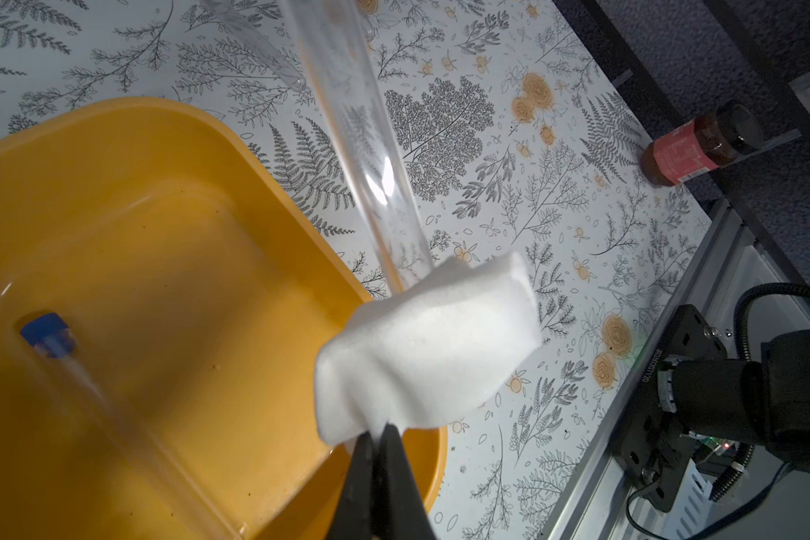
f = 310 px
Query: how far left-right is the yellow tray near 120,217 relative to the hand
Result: Close to 157 millimetres to the left.
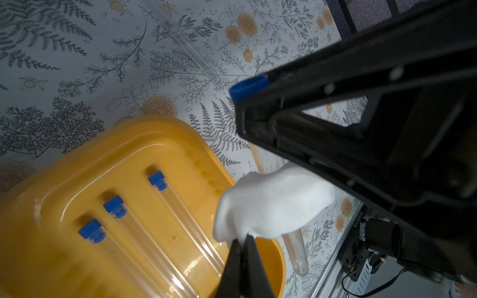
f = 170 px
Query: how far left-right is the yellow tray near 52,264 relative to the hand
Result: Close to 157 millimetres to the left.
